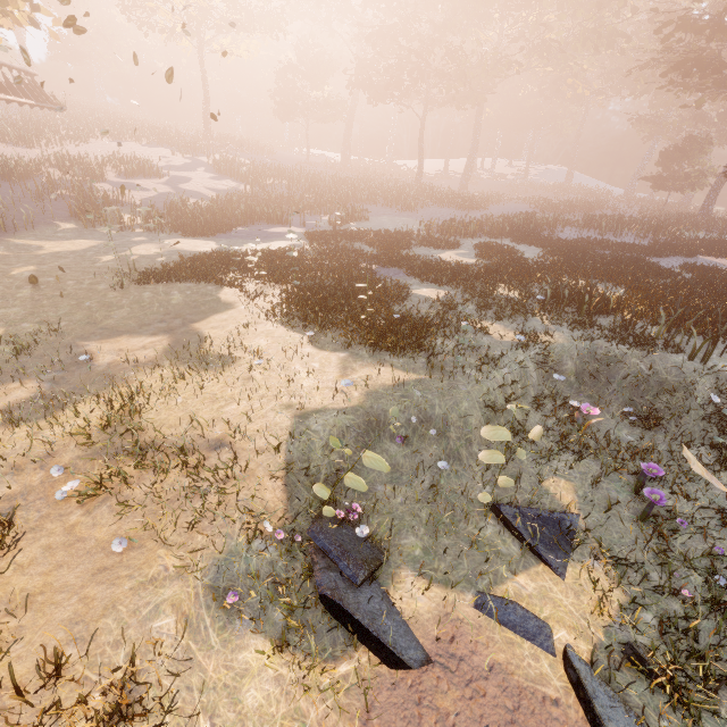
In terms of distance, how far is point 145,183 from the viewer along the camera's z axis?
93.1 feet

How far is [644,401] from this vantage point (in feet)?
30.3

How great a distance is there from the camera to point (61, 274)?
13.9 m

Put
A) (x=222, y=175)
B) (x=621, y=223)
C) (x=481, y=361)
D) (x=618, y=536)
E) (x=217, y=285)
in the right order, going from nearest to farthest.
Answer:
(x=618, y=536) → (x=481, y=361) → (x=217, y=285) → (x=621, y=223) → (x=222, y=175)

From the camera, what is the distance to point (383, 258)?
1850 centimetres

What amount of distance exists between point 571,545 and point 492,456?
208 centimetres

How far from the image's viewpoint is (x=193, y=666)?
429 centimetres

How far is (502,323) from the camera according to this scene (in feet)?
36.3

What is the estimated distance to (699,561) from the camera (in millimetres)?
5723

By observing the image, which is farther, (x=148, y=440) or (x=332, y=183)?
(x=332, y=183)

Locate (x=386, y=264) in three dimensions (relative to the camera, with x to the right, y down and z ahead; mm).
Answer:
(1107, -4725, 17281)

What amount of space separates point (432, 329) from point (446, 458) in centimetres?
428

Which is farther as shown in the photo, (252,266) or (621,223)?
(621,223)

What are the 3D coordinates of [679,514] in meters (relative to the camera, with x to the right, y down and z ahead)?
(5.67, 2.70, 6.51)

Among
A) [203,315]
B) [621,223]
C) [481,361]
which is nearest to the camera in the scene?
[481,361]

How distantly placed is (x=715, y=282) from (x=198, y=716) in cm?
2193

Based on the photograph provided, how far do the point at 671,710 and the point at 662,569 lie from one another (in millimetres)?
1987

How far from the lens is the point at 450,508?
6262 mm

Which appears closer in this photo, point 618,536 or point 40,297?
point 618,536

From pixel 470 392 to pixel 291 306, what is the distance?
6844 mm

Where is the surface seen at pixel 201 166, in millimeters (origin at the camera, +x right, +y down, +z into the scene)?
(-15934, -19400, 35781)

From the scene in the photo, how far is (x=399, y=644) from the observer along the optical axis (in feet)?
14.5

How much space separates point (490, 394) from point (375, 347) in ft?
10.2
